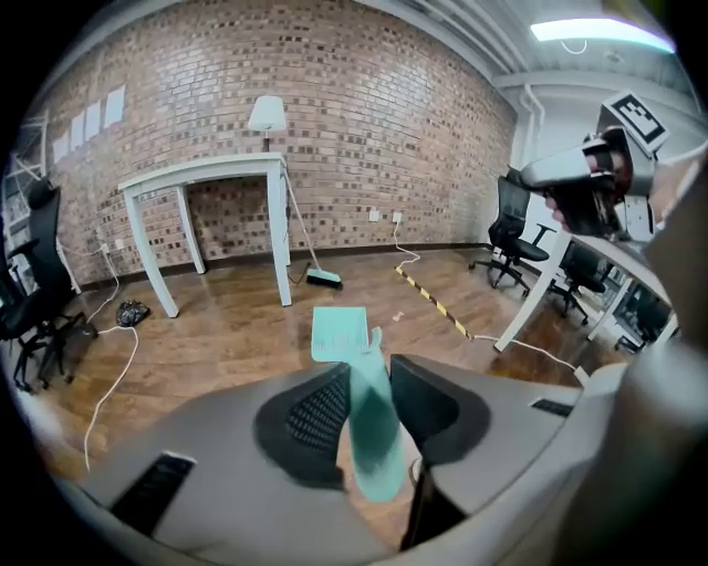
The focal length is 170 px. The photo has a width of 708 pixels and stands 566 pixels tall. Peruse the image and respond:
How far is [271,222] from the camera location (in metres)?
0.65

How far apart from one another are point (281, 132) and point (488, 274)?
2184 millimetres

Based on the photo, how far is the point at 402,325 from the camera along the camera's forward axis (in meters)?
0.84

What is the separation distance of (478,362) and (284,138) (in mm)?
1711

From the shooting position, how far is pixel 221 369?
1.639 ft

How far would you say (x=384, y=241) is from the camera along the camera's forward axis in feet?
5.23

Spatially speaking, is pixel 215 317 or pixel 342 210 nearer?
pixel 215 317

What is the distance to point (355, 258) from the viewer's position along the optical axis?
58.66 inches

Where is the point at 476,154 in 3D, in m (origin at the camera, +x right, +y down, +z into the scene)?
(1.312, -1.444, 1.416)

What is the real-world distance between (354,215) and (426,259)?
0.85 m

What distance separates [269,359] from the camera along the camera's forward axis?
1.934 ft

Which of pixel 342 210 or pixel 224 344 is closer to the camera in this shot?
pixel 224 344

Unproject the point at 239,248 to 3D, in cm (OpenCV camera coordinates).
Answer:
(-93.4, -24.2, 110.0)

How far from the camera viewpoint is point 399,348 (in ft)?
2.33

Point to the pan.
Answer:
[339, 333]

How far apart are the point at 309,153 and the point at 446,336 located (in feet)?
4.70

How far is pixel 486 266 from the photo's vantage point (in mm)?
1677

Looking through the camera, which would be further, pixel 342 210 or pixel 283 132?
pixel 342 210
